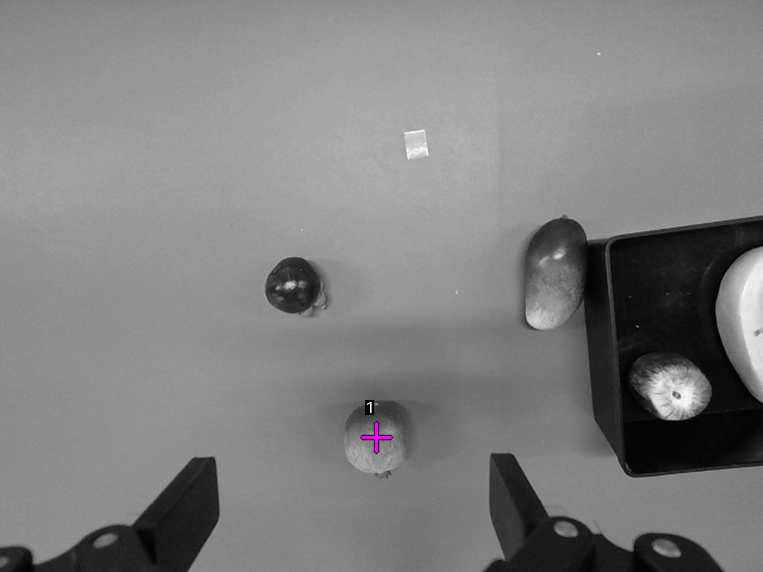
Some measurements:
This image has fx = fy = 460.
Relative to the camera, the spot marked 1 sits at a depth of 50.1 centimetres.
